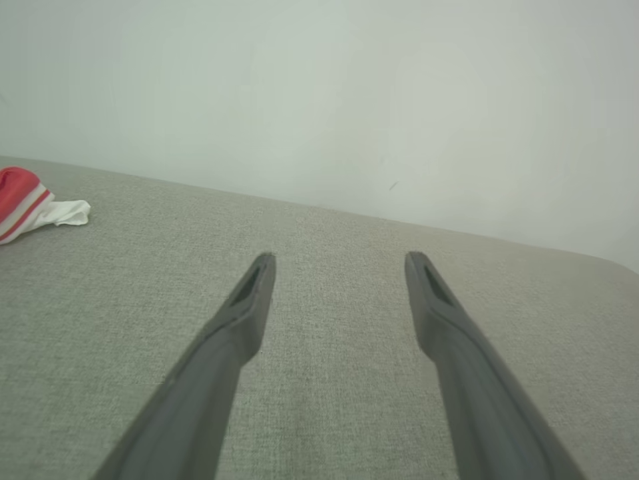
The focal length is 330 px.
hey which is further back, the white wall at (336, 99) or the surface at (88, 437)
The white wall at (336, 99)
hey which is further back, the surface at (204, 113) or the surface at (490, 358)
The surface at (204, 113)
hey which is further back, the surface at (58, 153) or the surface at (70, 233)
The surface at (58, 153)
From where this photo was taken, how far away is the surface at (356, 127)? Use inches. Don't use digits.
Twenty-one inches
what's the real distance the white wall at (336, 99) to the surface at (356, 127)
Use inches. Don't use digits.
Two inches
